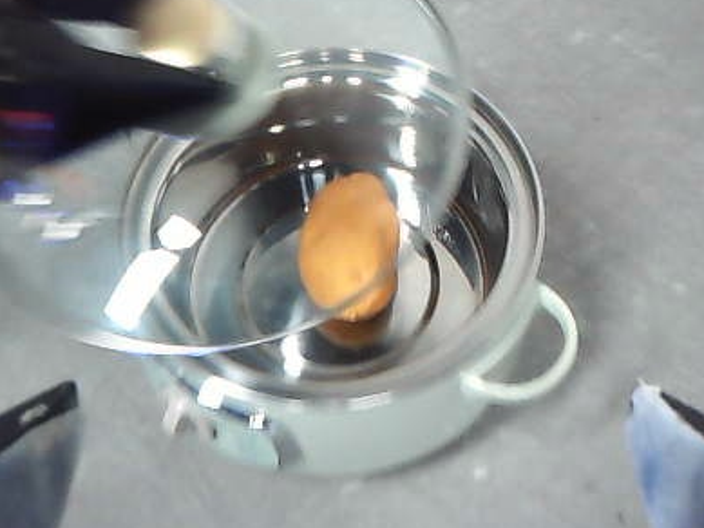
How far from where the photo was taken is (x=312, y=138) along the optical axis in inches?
20.74

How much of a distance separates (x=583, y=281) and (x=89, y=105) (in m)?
0.39

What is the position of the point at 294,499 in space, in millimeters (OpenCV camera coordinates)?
(-36, 147, 513)

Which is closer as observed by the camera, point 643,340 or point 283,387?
point 283,387

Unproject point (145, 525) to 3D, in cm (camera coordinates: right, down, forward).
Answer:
(-12.7, 16.1, 51.0)

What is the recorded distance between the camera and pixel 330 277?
1.574 ft

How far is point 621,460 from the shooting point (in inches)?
20.28

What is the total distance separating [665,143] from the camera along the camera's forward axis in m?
0.63

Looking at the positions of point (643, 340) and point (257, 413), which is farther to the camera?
point (643, 340)

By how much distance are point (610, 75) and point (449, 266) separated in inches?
9.69

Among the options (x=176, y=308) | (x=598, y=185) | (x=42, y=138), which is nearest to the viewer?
(x=42, y=138)

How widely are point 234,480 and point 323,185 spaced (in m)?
0.20

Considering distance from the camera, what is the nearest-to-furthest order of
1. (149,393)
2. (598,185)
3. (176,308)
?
(176,308)
(149,393)
(598,185)

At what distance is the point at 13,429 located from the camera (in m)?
0.11

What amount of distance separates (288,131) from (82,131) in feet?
0.73

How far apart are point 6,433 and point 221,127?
0.841 feet

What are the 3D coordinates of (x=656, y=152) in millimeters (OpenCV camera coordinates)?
(235, -86, 627)

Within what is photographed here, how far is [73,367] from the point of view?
1.845 feet

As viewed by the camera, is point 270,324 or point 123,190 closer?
point 123,190

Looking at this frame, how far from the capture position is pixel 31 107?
0.966ft

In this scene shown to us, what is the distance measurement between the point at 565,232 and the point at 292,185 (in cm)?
20.5

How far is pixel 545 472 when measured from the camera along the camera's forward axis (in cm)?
51.4

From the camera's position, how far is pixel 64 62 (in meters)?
0.29
